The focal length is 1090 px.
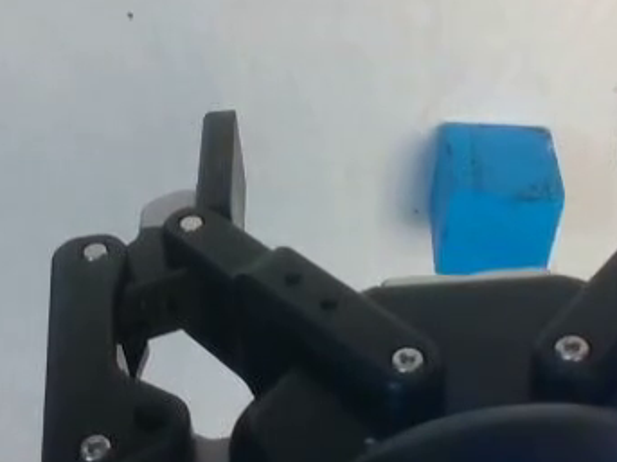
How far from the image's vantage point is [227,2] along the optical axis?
0.46 meters

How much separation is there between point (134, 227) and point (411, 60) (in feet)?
0.54

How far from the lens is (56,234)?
551mm

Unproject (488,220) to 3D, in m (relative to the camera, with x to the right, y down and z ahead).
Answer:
(0.077, -0.005, 0.472)

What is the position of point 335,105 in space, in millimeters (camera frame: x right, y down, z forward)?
(12, -57, 497)

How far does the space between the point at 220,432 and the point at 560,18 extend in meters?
0.32

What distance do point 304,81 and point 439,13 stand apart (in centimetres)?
6.6

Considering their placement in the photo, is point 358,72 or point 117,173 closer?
point 358,72

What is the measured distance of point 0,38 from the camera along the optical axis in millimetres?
478

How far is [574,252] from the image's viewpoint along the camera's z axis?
55.2 cm

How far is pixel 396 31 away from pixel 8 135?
0.19m

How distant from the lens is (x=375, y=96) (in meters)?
0.49

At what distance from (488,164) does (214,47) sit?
129 mm

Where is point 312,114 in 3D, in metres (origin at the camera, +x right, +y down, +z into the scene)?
(0.002, -0.053, 0.500)

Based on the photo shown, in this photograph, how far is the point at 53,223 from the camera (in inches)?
21.50

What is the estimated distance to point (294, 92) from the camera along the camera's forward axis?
492 mm

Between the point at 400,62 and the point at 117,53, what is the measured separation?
0.406ft

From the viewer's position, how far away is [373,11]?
1.527ft

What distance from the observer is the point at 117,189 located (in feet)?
1.74
